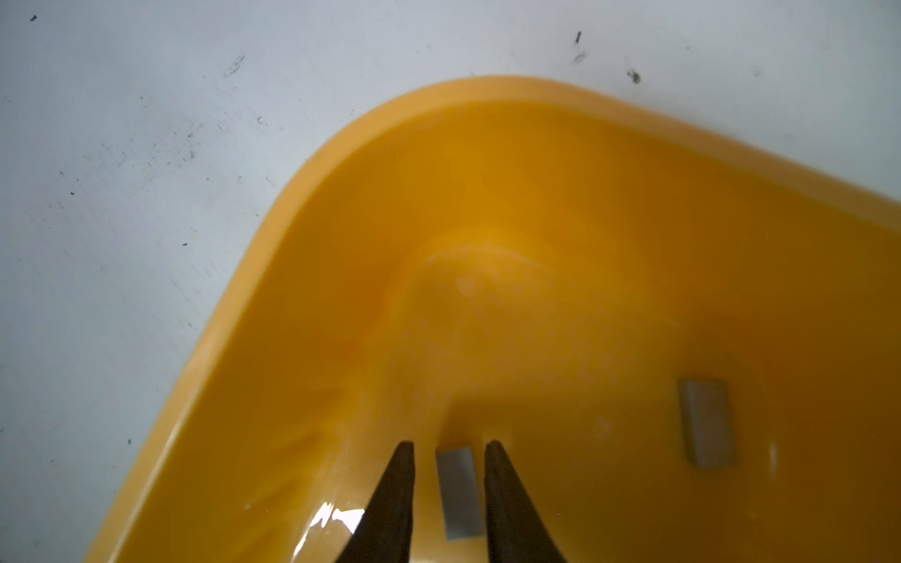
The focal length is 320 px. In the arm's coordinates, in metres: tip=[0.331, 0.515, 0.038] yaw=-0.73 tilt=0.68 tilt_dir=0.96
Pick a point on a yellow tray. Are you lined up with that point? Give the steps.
Yellow tray: pixel (477, 325)
Spot straight below the gripper: (449, 442)
Error right in the image ≈ 0.011 m
Error up in the image ≈ 0.038 m
Image right, in the arm's axes = (cos(yaw), sin(yaw)) = (cos(-0.73), sin(-0.73)) = (0.745, -0.667)
Image up, in the arm's axes = (-sin(yaw), cos(yaw)) = (0.667, 0.745)
Move = error right × image right + error up × image up = 0.011 × (0.745, -0.667) + 0.038 × (0.667, 0.745) = (0.034, 0.021) m
Goal = tip + move = (0.331, 0.515) + (0.034, 0.021) = (0.365, 0.536) m
Distance to move = √(0.034² + 0.021²) = 0.040 m
Lined up (within 0.02 m)? 0.040 ≥ 0.02, so no
